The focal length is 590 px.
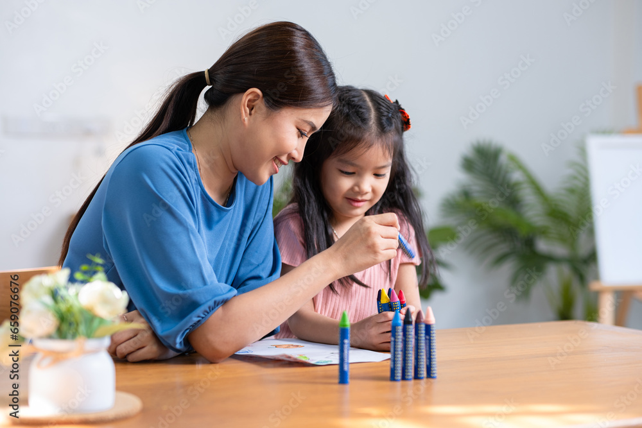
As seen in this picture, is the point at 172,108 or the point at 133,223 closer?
the point at 133,223

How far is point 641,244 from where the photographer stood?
9.75 ft

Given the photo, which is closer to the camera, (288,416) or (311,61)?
(288,416)

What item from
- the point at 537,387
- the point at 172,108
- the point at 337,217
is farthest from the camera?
the point at 337,217

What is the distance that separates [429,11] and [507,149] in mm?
1061

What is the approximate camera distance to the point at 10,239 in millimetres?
3150

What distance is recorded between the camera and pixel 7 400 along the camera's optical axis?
0.83 metres

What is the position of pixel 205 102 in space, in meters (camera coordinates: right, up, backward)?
(-0.28, 0.26, -1.41)

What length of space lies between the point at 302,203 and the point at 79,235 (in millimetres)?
587

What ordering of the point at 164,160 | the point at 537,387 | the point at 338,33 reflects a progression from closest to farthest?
the point at 537,387 → the point at 164,160 → the point at 338,33

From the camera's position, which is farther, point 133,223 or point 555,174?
point 555,174

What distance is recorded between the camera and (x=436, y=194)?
12.8 feet

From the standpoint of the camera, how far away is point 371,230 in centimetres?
120

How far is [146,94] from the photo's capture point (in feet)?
11.1

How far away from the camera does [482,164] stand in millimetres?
3879

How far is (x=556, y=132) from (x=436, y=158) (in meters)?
0.92

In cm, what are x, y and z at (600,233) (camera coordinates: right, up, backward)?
(141, -10, -297)

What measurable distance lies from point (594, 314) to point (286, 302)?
11.0 ft

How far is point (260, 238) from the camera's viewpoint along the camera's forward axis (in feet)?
4.51

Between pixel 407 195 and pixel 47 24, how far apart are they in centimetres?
244

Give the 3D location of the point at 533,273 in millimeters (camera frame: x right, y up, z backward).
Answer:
(1394, -391, -3869)

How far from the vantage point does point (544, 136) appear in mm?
4082

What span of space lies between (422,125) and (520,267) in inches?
43.9
